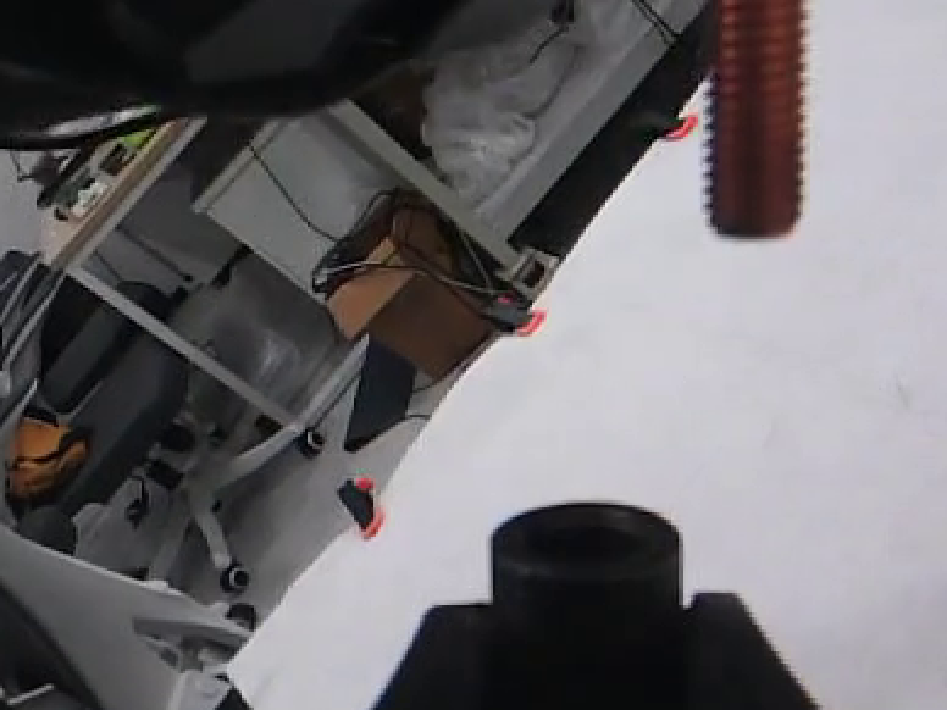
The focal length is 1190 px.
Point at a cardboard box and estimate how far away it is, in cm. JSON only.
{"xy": [396, 298], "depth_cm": 219.1}
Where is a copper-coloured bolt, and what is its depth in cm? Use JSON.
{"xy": [765, 145], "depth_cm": 11.3}
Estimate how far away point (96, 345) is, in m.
2.621
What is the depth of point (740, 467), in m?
0.490
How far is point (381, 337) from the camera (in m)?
2.237
